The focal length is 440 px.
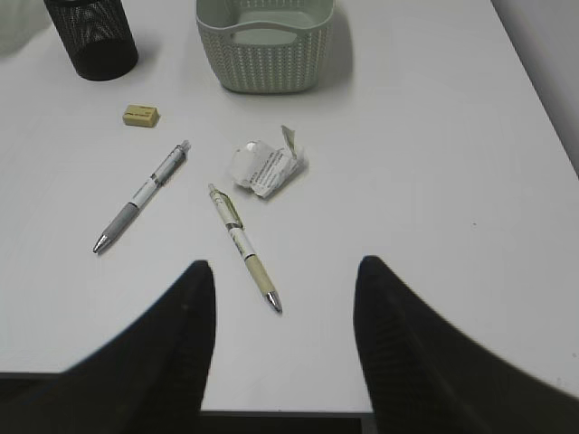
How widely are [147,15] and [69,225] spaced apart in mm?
353

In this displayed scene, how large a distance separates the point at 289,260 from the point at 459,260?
0.144 metres

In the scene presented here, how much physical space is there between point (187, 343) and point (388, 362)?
41 mm

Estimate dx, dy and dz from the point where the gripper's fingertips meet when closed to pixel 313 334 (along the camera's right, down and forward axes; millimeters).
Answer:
(18, 78, 222)

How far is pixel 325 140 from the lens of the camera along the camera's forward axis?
0.470 meters

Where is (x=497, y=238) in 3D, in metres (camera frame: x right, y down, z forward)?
(0.181, 0.034, 0.393)

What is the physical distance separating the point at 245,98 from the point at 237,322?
271 mm

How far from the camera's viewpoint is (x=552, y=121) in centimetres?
51.0

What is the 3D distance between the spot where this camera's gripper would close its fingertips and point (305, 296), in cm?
24.7

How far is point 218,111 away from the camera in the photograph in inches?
19.75

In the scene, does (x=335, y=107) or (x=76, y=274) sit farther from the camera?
(x=335, y=107)

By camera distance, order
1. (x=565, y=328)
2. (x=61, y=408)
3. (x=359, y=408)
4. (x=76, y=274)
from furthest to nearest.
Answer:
(x=76, y=274)
(x=565, y=328)
(x=359, y=408)
(x=61, y=408)

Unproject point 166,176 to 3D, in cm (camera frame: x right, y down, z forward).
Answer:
(-12.4, -2.3, 44.0)

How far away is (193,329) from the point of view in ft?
0.309

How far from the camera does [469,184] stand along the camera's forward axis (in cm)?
42.9

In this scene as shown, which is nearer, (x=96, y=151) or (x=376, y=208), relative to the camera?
(x=376, y=208)

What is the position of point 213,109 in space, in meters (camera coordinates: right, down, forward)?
(-0.089, -0.102, 0.504)

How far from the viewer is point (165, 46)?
580 millimetres

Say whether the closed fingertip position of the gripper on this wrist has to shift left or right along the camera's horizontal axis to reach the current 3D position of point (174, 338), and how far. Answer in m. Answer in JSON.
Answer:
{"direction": "left", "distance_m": 0.020}

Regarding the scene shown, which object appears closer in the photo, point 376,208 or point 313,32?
point 376,208

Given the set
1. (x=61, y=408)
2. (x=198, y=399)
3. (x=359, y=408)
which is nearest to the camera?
(x=61, y=408)

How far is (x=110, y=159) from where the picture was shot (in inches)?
18.10

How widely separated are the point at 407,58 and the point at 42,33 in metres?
0.481

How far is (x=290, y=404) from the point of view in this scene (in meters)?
0.313

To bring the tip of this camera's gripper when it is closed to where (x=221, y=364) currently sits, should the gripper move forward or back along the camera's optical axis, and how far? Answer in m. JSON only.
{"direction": "forward", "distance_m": 0.209}

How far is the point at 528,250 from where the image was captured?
1.262 feet

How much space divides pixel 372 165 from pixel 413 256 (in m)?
0.109
